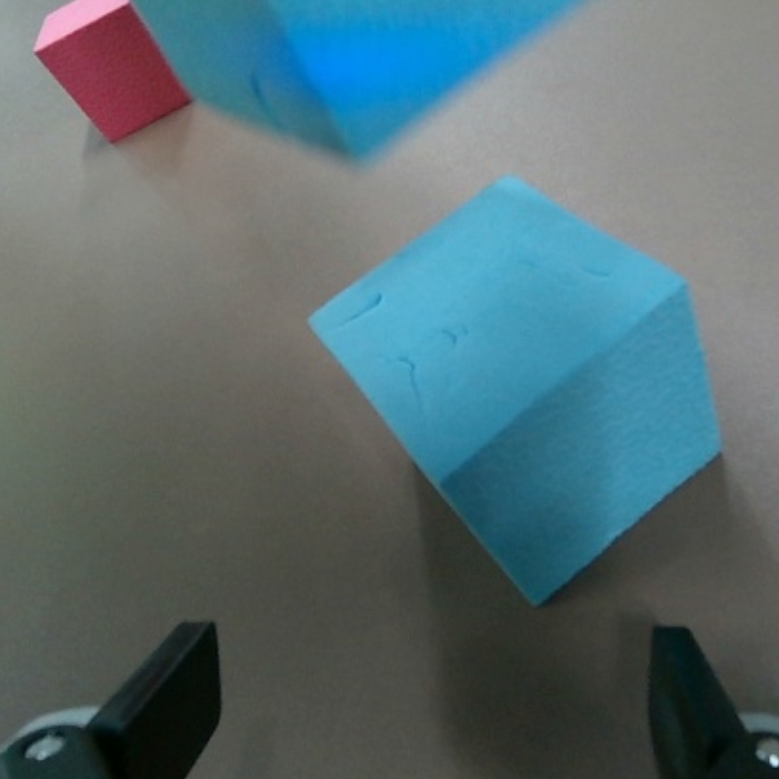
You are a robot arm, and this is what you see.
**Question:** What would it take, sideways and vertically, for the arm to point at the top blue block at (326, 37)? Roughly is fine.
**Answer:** Move 11 mm to the left and 110 mm up.

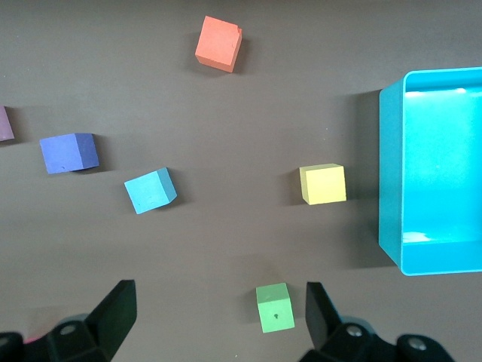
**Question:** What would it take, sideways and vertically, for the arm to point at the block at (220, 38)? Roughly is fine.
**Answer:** Move 22 mm to the left and 251 mm up.

